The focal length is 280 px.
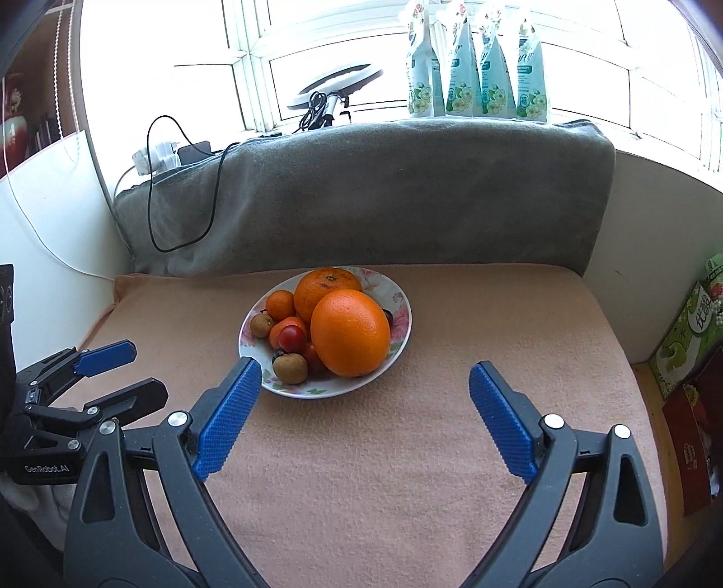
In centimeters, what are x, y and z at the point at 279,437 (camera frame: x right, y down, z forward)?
(-7.2, 13.1, 20.7)

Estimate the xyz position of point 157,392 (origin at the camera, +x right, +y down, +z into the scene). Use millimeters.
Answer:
(-113, 59, 114)

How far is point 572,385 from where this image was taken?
0.625 ft

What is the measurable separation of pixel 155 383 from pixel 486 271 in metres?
0.349

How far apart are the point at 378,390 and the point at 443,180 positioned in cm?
22.0

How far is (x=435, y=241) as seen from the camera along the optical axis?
326mm

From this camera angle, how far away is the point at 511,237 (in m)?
0.301

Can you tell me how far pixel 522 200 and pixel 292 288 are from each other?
29.1cm

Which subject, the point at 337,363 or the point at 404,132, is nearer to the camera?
the point at 337,363

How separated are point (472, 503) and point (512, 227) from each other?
0.286 m

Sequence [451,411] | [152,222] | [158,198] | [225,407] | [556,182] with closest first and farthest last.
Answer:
1. [225,407]
2. [451,411]
3. [556,182]
4. [158,198]
5. [152,222]

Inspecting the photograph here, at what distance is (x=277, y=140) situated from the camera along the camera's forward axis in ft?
0.956

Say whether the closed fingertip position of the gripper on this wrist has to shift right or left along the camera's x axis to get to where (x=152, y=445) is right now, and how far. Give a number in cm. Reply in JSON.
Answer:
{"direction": "left", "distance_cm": 6.2}

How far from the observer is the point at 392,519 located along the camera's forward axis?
140 millimetres

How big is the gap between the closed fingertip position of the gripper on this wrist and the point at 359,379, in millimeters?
95

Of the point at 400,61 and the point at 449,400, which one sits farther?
the point at 400,61

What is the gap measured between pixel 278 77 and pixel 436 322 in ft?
3.753

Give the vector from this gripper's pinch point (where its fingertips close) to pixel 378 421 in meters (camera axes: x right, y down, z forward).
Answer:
(0.011, 0.075, 0.080)

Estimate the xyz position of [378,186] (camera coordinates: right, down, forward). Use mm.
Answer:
(17, -108, 291)

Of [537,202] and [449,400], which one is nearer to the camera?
[449,400]

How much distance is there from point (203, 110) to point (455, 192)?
0.916 metres

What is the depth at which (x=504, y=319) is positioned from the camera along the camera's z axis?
0.268 m

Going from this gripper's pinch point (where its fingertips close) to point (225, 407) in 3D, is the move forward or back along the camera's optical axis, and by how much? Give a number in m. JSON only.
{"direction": "back", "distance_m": 0.051}

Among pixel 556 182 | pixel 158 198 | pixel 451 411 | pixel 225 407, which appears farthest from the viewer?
pixel 158 198

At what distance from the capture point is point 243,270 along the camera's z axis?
38.9 cm

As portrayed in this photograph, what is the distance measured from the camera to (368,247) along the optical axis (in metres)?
0.345

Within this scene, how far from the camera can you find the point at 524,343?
0.240 meters
